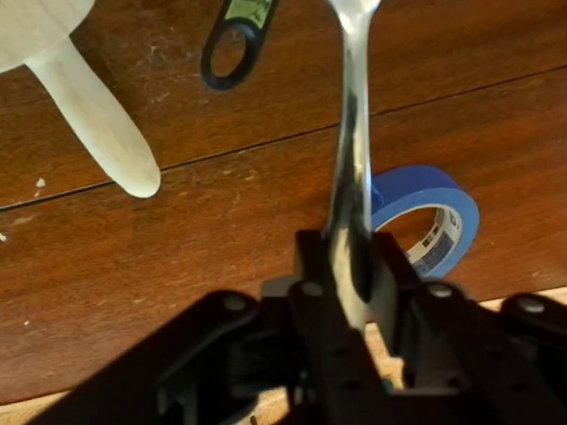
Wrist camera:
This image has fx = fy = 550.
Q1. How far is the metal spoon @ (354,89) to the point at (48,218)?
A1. Approximately 0.197 metres

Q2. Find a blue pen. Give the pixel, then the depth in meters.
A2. Not in frame

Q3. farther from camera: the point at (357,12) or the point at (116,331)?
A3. The point at (116,331)

